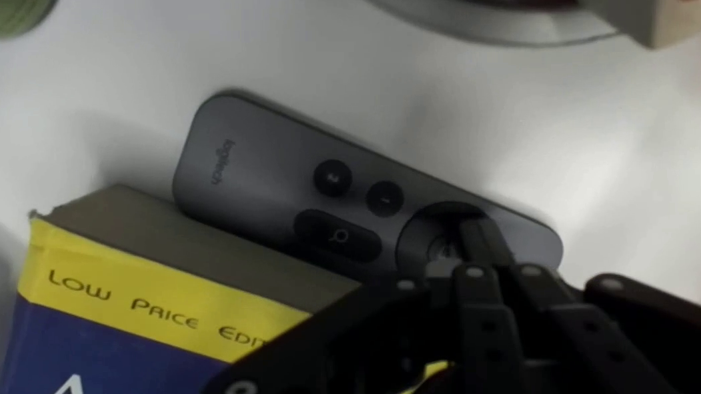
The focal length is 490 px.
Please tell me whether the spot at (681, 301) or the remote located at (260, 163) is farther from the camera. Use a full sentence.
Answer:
Seen from the camera, of the spot at (681, 301) and the remote located at (260, 163) the further one is the remote located at (260, 163).
